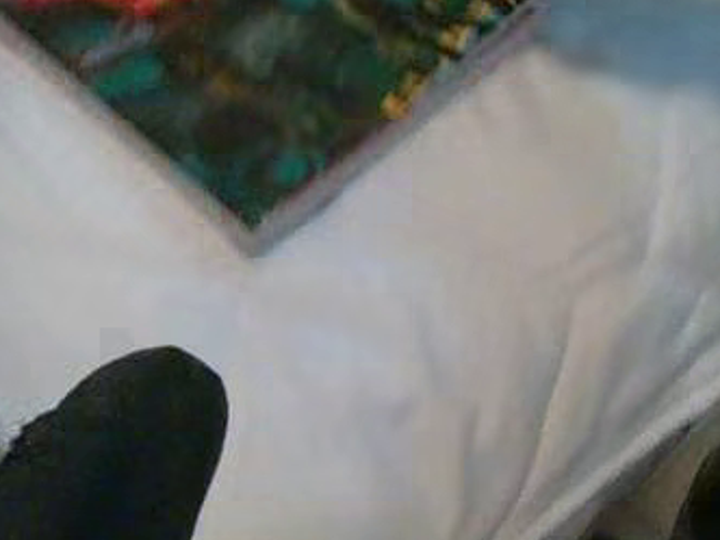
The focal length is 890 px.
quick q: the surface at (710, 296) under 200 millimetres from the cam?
No.
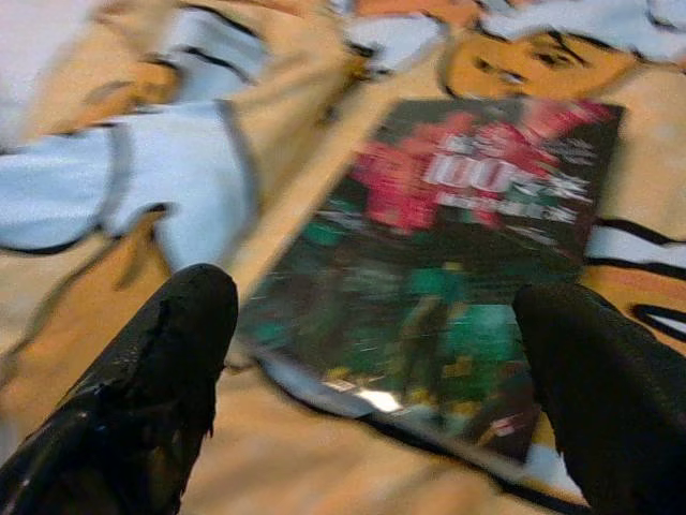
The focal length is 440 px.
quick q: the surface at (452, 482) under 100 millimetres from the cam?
No.
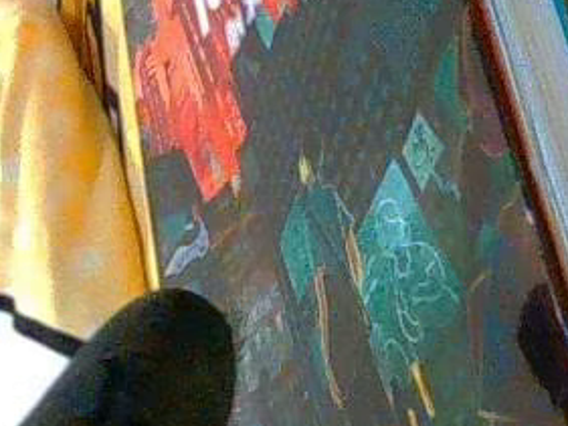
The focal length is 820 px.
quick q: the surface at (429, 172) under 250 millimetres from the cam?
Yes.
